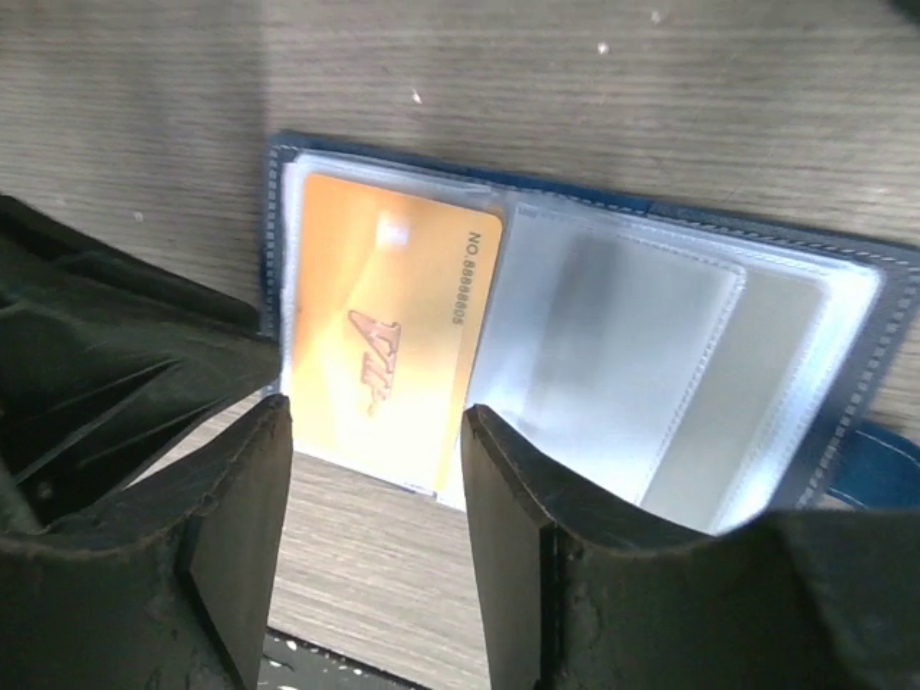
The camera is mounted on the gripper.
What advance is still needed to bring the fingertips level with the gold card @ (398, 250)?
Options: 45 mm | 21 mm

45 mm

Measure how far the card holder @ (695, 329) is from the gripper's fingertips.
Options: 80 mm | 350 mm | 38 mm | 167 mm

80 mm

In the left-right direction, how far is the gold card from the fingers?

Right by 6 mm

